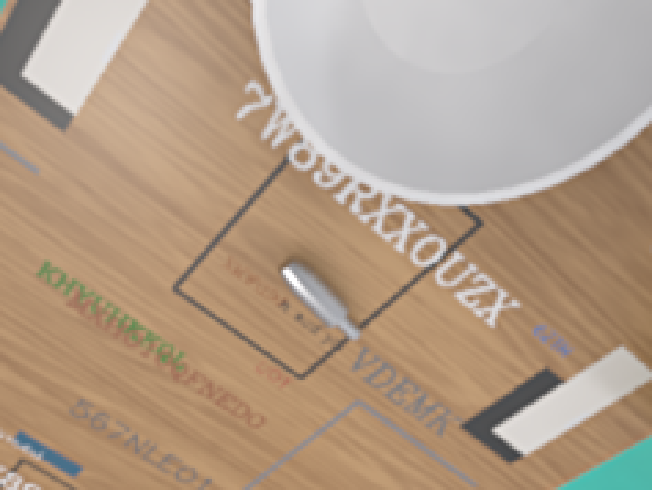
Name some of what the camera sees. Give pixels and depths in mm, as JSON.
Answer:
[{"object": "plug", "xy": [317, 295], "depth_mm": 238}]

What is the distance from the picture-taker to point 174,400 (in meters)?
0.275

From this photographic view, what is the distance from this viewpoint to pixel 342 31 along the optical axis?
0.200m

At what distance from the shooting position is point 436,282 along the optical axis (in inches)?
9.73

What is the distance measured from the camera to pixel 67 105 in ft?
0.719

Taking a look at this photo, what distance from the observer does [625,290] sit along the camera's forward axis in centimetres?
24.8

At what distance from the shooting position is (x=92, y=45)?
0.692ft

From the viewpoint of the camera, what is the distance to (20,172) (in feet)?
0.752
